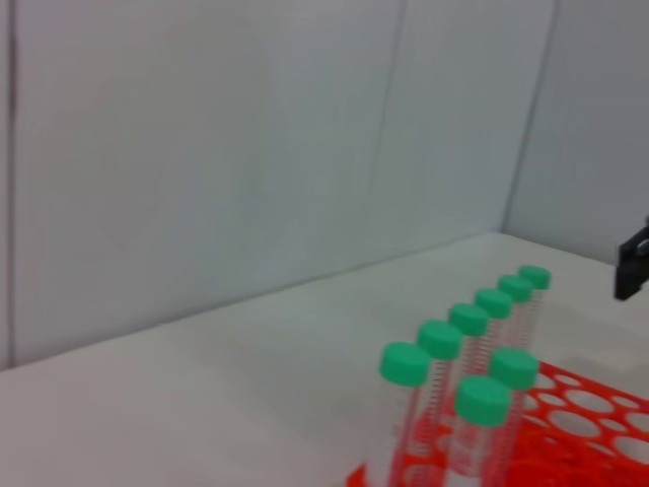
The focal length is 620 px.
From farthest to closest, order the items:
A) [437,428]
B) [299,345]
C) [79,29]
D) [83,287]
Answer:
[299,345], [83,287], [79,29], [437,428]

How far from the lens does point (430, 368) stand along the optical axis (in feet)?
0.97

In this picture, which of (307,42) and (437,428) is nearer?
(437,428)

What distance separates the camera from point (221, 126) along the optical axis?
508 mm

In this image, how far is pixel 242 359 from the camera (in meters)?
0.49

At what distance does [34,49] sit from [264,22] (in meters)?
0.19

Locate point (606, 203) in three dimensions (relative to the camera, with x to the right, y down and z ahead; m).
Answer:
(0.415, -0.061, 0.896)

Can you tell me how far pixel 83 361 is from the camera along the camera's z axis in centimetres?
45.5

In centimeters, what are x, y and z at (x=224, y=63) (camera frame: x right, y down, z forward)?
(-7.4, -14.4, 49.1)

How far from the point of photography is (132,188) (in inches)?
18.28

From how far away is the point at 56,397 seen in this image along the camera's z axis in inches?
16.05

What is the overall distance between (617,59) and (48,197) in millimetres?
774

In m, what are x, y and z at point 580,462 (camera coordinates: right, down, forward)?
(0.136, 0.112, 0.324)

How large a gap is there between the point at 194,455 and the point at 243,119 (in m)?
0.28

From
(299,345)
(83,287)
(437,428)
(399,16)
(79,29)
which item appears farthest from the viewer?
(399,16)

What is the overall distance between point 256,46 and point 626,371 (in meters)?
0.43

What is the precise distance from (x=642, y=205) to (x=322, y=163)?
0.51 metres

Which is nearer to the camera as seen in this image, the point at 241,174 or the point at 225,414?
the point at 225,414

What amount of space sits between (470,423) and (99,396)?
26.9cm

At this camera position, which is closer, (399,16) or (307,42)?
(307,42)

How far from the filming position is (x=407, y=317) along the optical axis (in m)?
0.61

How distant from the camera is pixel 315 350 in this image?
1.700 feet

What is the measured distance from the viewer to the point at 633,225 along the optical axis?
2.883ft
